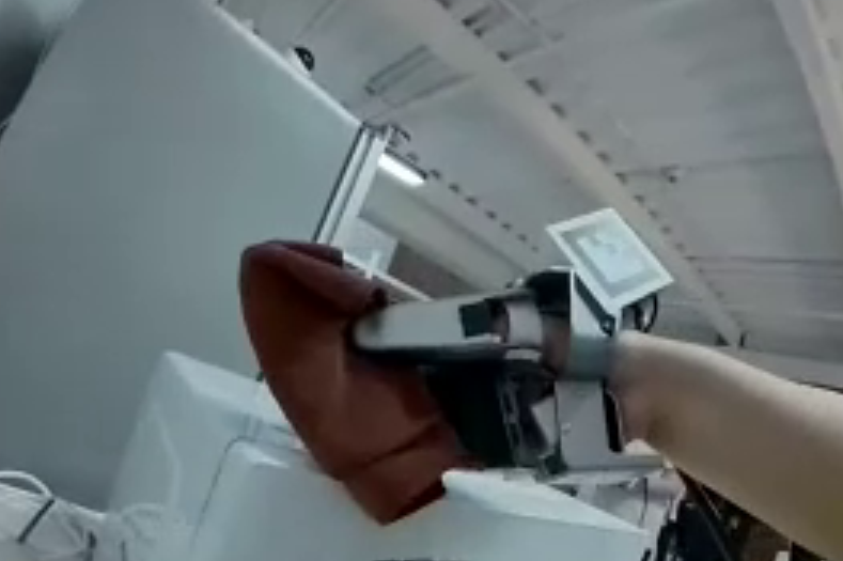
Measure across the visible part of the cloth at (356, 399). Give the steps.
Actual size ≈ 16.2 cm
Edges: (293, 243), (403, 513)
Size in the image = √((403 - 293)² + (513 - 243)²) = 292 px
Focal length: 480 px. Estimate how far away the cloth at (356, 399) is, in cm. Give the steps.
Distance from the camera = focal length · actual size / size in the image = 480 · 16.2 / 292 = 26.6 cm
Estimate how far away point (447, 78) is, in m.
2.774
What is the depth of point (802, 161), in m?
2.098
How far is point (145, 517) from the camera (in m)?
0.313
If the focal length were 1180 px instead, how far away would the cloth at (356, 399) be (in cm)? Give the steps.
Distance from the camera = focal length · actual size / size in the image = 1180 · 16.2 / 292 = 65.5 cm
